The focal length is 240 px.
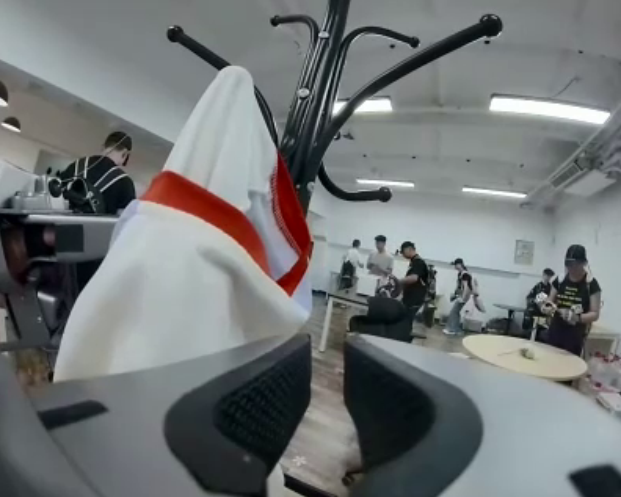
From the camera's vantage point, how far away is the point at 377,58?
2.24 metres

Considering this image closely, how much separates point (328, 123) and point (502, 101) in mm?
2334

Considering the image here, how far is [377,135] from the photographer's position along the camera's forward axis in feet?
12.65

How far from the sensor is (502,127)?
255.7cm

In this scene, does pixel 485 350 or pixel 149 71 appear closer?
pixel 485 350

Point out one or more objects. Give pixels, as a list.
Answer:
- garment [198, 245]

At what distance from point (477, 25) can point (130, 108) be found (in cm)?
308.0

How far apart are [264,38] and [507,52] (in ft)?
9.30

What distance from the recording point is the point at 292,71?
8.916 ft

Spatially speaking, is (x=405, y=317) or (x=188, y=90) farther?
(x=188, y=90)

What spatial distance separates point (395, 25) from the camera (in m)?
1.73

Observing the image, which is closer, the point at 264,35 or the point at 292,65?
the point at 264,35

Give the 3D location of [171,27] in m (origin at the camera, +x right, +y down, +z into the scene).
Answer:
(-0.185, -0.271, 0.202)

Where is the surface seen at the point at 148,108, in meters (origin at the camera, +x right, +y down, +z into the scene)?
(-1.886, -1.513, 2.143)

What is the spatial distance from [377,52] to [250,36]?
159.2cm

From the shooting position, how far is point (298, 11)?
1831mm

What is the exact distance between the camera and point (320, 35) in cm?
22.0

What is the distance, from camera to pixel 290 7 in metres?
1.78
